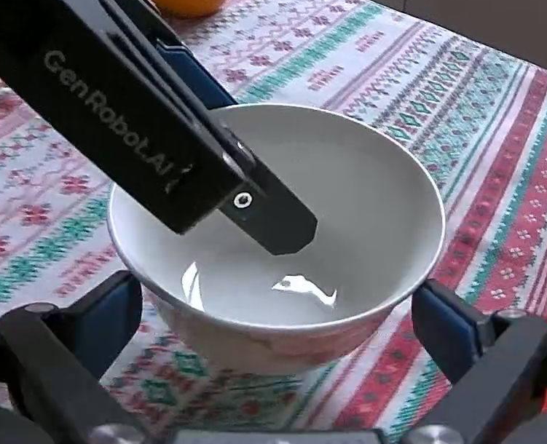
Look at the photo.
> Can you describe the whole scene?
A glossy white bowl sits on a woven-looking cloth with red, green and white patterned stripes. A black gripper arm marked GenRobot.AI reaches in from the upper left, and dark gripper parts show along the bottom. A bit of something orange is visible at the top edge.
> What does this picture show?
A black robotic gripper is positioned at an empty white bowl on a patterned, striped cloth.
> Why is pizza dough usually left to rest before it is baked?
Resting gives the yeast time to make gas, so the dough rises and becomes lighter.
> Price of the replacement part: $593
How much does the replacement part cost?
$593
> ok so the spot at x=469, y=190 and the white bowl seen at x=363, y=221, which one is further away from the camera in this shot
spot at x=469, y=190
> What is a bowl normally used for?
It is normally used for holding or serving food, such as soup or cereal.
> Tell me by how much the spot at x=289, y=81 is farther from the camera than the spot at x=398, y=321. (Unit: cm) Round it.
13
